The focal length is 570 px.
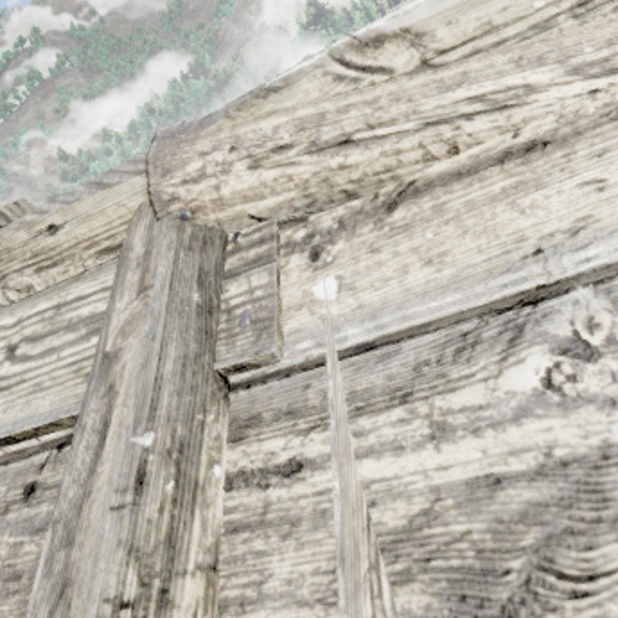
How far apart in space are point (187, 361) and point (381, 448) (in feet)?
1.55

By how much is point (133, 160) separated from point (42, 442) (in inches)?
31.8

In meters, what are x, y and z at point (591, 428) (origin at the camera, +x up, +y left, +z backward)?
(-0.16, -0.39, -0.82)

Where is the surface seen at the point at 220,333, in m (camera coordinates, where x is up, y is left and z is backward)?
(-0.05, 0.20, -1.28)

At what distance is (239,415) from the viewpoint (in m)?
1.16

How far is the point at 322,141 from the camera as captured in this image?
1320mm

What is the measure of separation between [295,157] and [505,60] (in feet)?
1.67

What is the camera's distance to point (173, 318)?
51.0 inches

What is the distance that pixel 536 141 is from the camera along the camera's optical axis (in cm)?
116

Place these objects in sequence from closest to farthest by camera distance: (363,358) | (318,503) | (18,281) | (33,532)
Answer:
(318,503) < (363,358) < (33,532) < (18,281)

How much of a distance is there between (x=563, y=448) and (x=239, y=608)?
1.81 ft

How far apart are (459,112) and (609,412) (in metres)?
0.70

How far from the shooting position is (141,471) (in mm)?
1068

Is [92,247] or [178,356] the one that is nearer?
[178,356]

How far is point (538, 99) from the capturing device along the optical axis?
1179mm

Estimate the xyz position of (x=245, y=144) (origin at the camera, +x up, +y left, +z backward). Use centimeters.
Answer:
(41, 16, -139)

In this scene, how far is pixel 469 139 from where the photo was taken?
4.07 ft

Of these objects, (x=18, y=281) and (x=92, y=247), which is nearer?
(x=92, y=247)

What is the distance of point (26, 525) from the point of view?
1.31 metres

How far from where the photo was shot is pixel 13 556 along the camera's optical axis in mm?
1273

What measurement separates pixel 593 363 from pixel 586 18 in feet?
2.60

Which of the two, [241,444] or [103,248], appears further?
[103,248]

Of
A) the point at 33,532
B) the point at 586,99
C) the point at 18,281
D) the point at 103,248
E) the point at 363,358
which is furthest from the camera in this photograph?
the point at 18,281
